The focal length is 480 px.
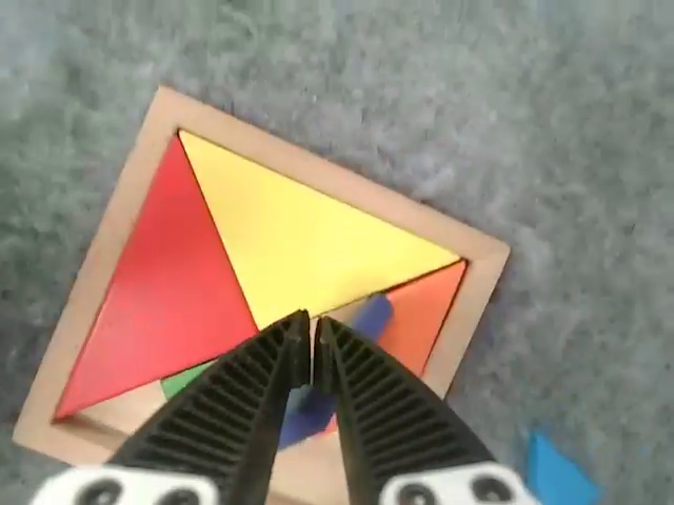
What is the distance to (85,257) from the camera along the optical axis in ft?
0.518

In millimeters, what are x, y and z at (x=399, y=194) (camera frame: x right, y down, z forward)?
(22, -17, 152)

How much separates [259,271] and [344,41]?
3.16 inches

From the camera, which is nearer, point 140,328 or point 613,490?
point 140,328

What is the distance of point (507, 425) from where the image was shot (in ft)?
0.553

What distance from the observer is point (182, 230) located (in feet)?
0.491

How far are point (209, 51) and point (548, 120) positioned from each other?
0.376 ft

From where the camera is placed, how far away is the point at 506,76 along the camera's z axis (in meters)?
0.160

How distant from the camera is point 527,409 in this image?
169mm

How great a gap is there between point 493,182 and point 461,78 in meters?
0.036

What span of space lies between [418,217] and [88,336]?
0.111 meters

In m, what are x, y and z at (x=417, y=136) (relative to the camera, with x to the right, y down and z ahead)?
(0.029, -0.037, 0.160)

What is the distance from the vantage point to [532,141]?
0.162 m

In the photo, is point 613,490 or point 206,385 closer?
point 206,385

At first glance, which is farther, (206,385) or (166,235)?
(166,235)

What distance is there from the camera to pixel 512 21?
0.159 metres

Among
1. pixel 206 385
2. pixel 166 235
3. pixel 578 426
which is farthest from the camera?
pixel 578 426

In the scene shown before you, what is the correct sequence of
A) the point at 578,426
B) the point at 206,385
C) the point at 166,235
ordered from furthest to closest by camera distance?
the point at 578,426 → the point at 166,235 → the point at 206,385

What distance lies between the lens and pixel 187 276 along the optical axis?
0.151 metres

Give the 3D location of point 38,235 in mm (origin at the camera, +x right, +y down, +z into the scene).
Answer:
(-96, -4, 157)

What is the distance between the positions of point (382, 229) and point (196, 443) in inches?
3.52

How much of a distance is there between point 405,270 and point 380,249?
0.011 meters

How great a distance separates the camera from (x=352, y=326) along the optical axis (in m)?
0.146
